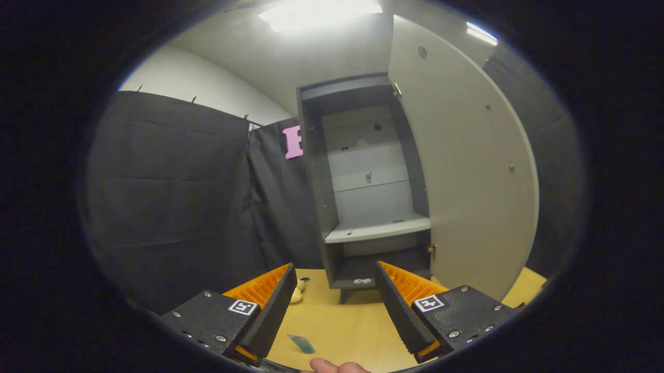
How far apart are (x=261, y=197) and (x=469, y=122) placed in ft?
3.955

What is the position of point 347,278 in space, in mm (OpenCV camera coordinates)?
(42, 352, 540)

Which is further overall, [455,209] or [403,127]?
[403,127]

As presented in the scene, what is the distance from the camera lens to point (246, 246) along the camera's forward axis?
3.145 feet

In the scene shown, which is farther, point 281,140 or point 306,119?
point 281,140

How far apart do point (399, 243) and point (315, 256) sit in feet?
1.870

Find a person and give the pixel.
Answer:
(334,370)

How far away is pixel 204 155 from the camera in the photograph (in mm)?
847

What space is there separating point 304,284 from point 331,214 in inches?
17.47

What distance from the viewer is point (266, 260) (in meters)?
1.038

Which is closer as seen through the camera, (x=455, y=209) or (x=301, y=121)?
(x=455, y=209)

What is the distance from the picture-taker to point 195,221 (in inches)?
27.82

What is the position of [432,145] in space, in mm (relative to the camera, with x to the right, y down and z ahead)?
(248, -142, 373)

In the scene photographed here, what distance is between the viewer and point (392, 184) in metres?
0.740

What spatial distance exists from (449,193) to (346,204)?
49.5 centimetres

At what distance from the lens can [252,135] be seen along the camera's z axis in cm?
127.5

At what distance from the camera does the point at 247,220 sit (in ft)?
3.392

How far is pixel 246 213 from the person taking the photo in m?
1.043
